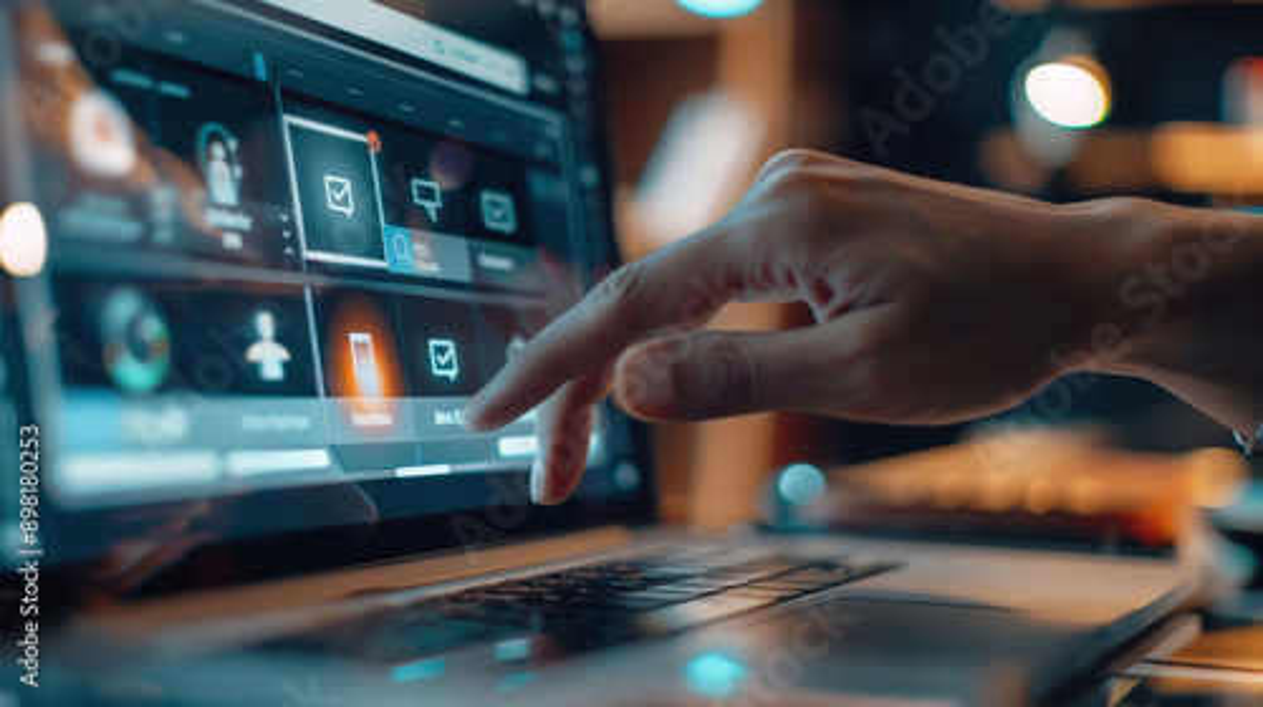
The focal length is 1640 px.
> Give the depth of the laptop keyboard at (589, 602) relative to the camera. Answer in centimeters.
47.1 centimeters
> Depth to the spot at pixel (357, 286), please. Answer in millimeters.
499 millimeters
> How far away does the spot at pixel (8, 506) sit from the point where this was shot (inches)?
16.2 inches
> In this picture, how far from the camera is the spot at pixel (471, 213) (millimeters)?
554 millimeters
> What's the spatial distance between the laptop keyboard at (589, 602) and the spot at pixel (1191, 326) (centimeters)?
19.7 centimeters
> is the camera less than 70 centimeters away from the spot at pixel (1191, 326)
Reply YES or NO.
YES
